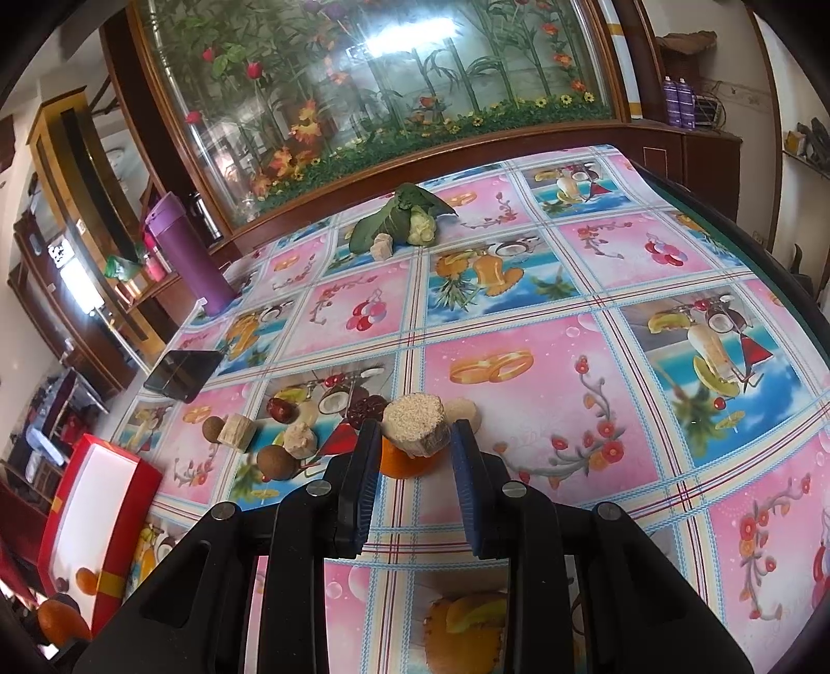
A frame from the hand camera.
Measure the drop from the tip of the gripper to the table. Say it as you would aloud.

five centimetres

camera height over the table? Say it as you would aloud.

fifteen centimetres

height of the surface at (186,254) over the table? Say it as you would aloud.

eleven centimetres

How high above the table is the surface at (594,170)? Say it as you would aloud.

two centimetres

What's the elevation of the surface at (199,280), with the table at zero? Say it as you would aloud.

six centimetres

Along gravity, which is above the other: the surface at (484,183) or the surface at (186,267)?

the surface at (186,267)

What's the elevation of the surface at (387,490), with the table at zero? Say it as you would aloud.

zero centimetres

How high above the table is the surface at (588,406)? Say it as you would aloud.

zero centimetres

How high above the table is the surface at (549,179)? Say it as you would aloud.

two centimetres

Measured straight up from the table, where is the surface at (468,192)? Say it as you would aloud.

two centimetres

